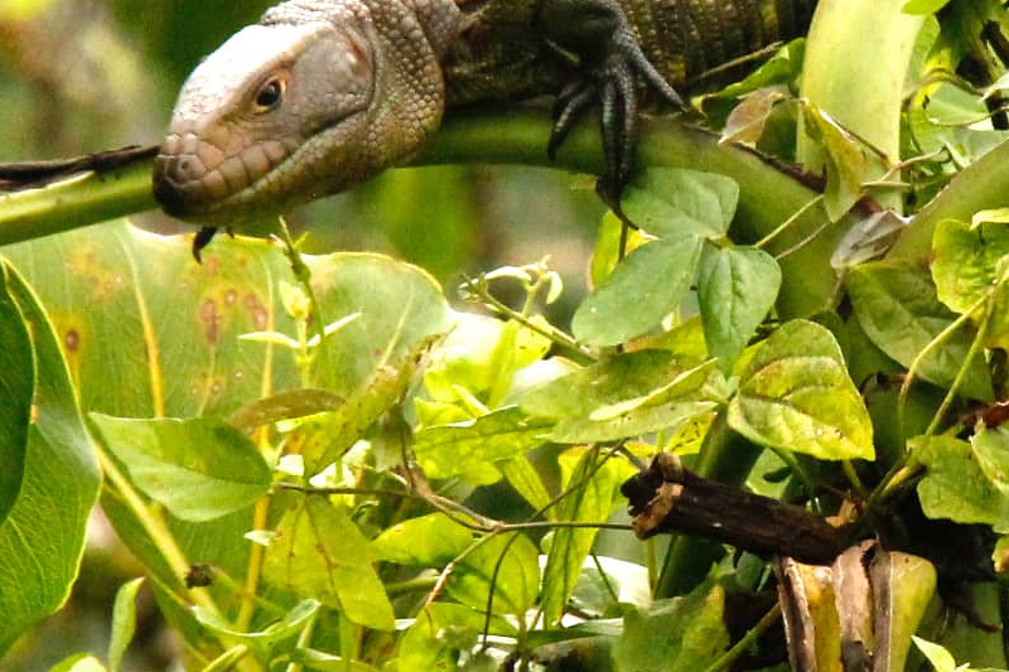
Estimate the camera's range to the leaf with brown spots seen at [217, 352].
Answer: 52.1 in
